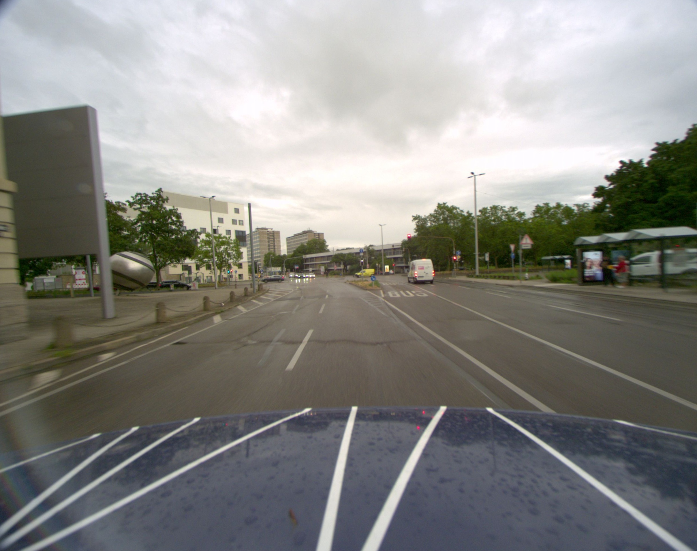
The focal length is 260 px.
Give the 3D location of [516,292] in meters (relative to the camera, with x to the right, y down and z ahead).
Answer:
(10.66, 1.09, 16.38)

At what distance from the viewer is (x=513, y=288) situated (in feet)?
61.4

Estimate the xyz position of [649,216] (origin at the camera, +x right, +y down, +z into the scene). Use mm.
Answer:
(35048, -6845, 29607)

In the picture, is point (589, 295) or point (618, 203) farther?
point (618, 203)

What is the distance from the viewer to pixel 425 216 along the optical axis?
57.6m

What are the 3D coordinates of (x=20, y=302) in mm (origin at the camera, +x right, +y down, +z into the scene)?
(-8495, 693, 7049)

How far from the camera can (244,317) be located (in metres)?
11.3

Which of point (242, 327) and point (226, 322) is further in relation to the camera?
point (226, 322)

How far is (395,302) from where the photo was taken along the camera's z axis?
1348cm

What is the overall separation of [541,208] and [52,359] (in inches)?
3750

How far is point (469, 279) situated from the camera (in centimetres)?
3104

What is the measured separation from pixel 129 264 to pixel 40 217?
32.9ft

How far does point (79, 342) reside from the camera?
7.12 meters

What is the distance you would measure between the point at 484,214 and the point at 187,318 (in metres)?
62.0

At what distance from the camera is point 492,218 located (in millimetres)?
60087

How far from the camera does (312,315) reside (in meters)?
10.6

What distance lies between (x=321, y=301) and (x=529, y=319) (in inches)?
408

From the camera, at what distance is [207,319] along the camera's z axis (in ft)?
35.8

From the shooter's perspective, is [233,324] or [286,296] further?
[286,296]

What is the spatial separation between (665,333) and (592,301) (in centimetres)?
621

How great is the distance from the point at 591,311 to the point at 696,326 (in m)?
2.58

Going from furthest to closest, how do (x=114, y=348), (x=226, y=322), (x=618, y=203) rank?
(x=618, y=203) > (x=226, y=322) > (x=114, y=348)

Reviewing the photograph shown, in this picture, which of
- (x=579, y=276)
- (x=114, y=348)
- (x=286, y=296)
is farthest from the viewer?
(x=286, y=296)
